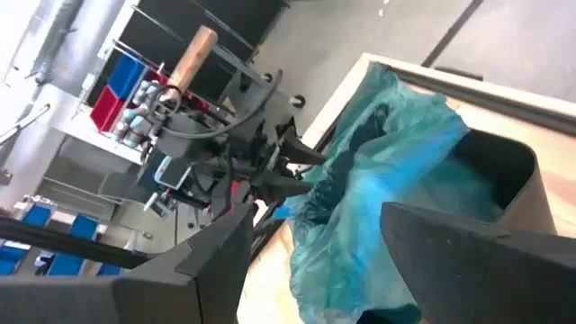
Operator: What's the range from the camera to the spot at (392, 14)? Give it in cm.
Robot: 223
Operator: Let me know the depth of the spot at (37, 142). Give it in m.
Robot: 4.15
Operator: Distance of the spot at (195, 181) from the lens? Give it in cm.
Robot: 283
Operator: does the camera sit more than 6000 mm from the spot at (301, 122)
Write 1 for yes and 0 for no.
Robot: 0
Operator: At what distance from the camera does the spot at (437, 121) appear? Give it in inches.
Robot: 9
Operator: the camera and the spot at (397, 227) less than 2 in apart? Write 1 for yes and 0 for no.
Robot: 0
